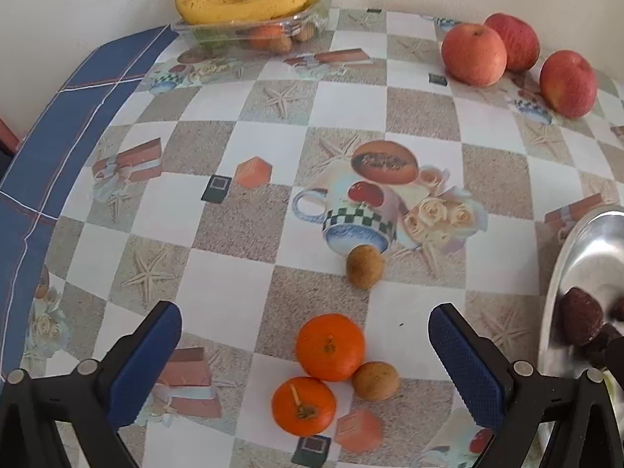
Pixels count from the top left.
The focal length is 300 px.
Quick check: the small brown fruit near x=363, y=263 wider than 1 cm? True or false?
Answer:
True
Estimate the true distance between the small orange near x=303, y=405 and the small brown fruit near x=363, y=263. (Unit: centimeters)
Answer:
8.9 cm
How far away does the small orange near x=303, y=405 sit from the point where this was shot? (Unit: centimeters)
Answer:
13.3 cm
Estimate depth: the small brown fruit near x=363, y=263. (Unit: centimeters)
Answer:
17.5 cm
